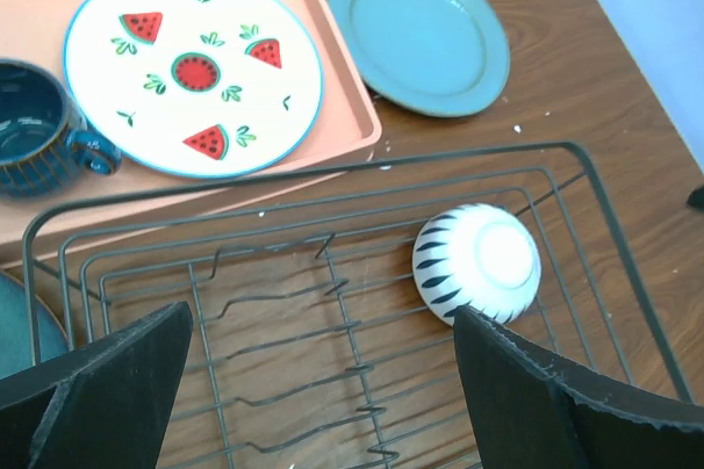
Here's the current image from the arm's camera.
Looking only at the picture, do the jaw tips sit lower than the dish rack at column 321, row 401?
no

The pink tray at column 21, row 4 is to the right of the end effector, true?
no

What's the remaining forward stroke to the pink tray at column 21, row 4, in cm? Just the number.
30.3

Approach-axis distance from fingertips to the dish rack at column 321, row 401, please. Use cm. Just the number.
6.2

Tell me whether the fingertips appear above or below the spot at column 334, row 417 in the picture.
above

